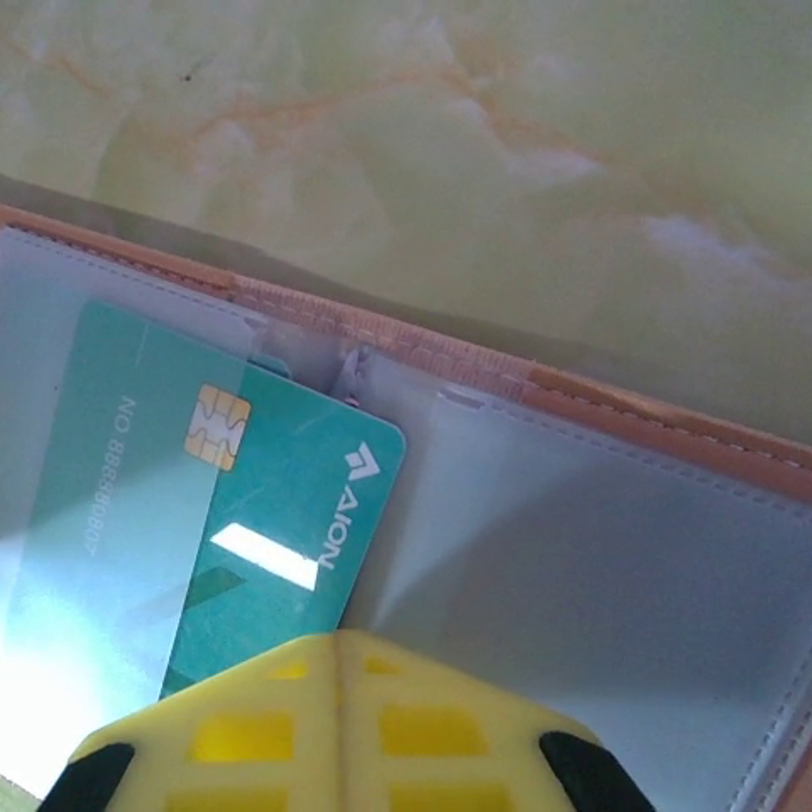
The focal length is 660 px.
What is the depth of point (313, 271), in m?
0.098
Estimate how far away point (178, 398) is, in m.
0.103
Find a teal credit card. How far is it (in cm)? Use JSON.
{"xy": [301, 494], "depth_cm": 9.9}
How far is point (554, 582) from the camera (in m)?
0.091
